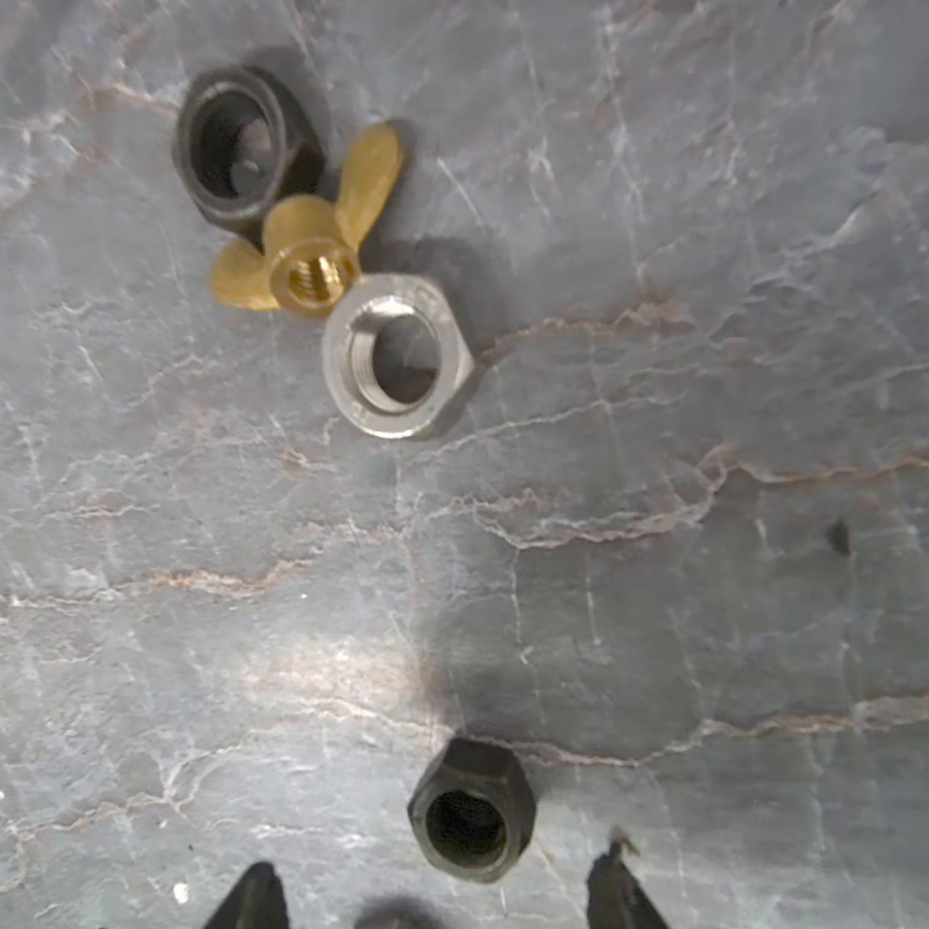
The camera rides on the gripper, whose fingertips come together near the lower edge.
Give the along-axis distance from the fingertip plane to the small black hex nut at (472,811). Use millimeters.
25 millimeters.

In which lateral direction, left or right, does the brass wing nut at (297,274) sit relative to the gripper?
Left.

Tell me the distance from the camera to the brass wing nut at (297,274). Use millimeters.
103 millimeters.

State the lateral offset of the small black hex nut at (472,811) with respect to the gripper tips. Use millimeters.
Right: 10 millimeters.

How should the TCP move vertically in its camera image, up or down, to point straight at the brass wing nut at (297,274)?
Up.

